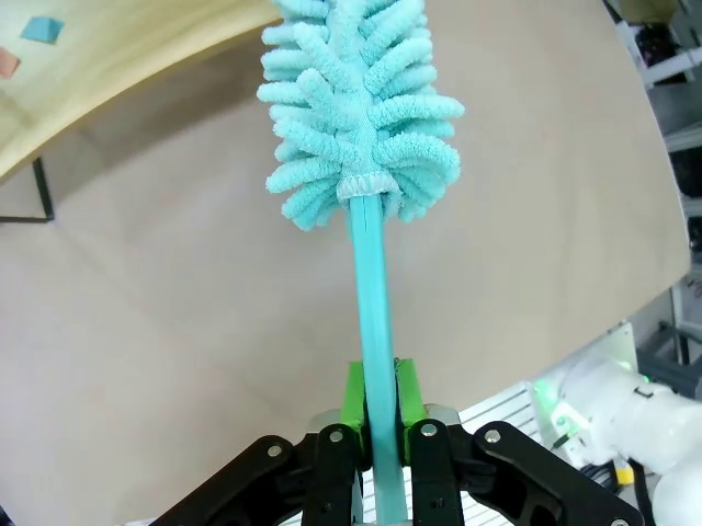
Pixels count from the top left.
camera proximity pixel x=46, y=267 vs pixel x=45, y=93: pixel x=45, y=93
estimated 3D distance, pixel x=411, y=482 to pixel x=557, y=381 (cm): 63.7
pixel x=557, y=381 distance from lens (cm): 60.9
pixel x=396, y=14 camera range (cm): 10.2
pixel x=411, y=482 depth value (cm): 8.5
